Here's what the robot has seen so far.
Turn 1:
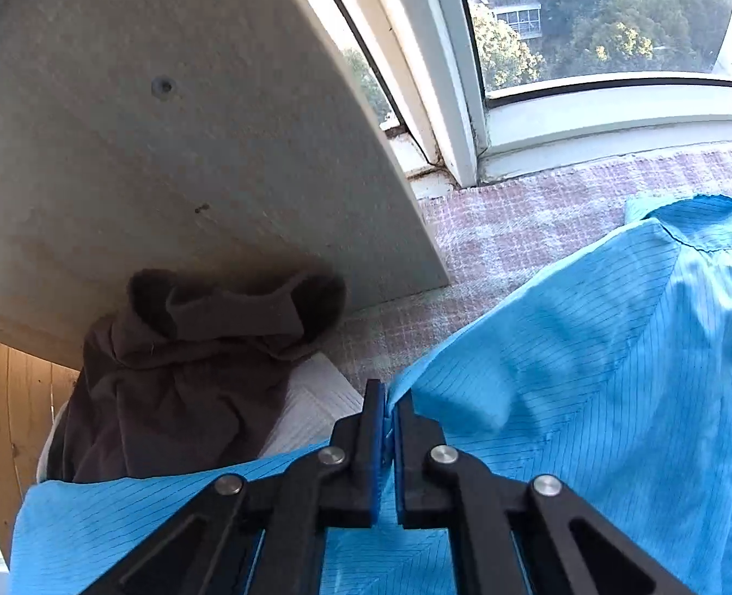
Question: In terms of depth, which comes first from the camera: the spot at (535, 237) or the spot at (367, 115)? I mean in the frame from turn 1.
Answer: spot at (367, 115)

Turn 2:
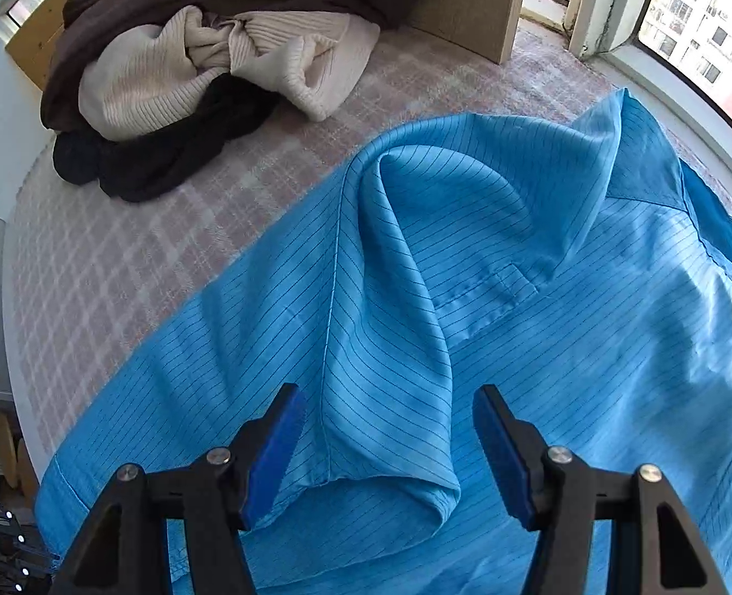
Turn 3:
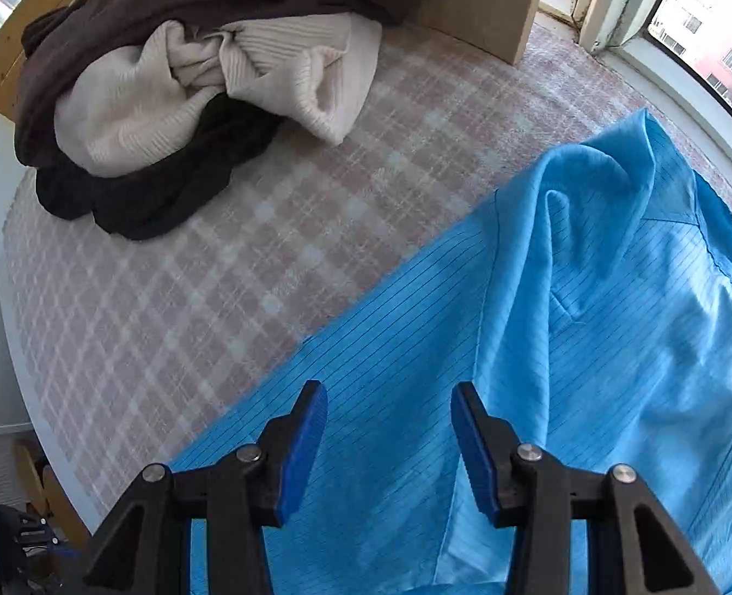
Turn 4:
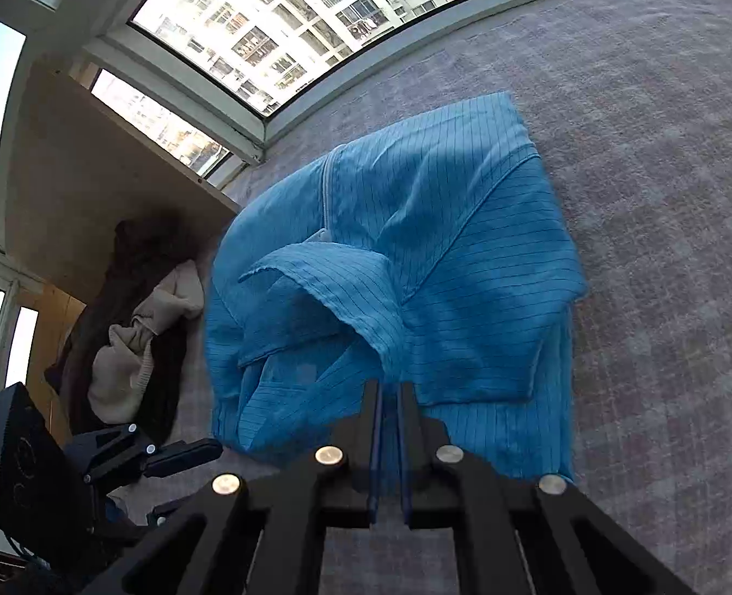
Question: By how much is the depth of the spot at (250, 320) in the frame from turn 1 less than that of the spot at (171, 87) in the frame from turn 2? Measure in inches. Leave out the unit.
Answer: 1.6

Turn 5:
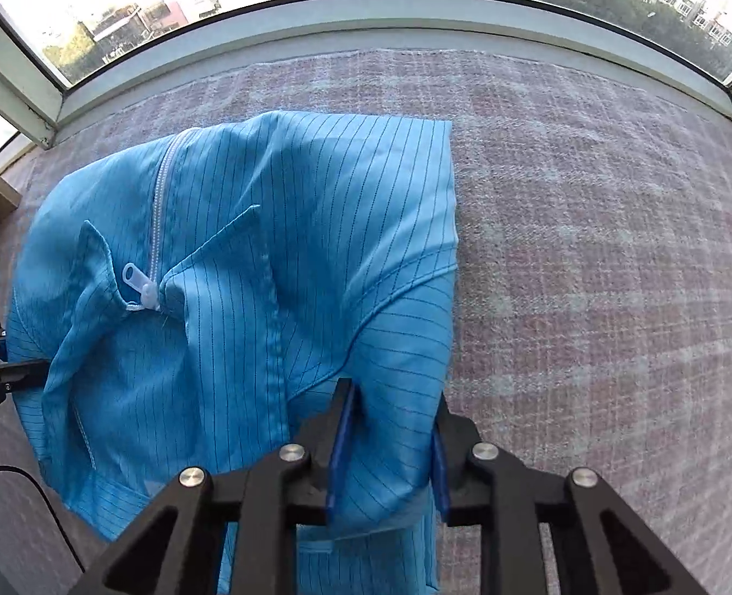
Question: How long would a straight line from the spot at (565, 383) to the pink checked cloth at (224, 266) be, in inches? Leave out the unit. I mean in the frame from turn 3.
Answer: 7.9

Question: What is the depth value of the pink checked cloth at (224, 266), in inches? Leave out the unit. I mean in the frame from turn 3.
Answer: 7.7

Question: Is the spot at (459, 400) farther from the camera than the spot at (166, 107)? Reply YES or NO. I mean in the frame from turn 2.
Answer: NO.

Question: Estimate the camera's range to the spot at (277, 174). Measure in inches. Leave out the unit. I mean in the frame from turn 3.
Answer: 7.7

